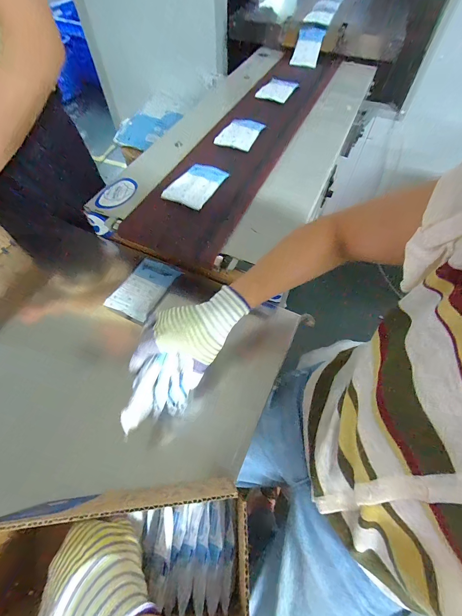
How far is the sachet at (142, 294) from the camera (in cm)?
53.8
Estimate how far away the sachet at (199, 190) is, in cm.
57.1
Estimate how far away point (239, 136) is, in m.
0.66
